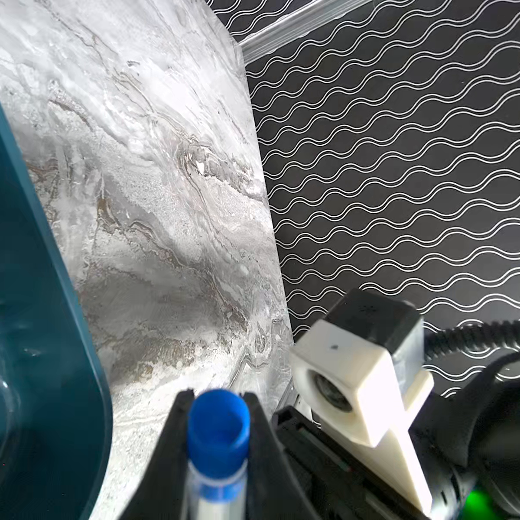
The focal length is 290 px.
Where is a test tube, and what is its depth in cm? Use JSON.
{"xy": [219, 414], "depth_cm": 7.4}
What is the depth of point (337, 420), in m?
0.12
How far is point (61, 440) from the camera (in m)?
0.16
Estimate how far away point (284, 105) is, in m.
0.70
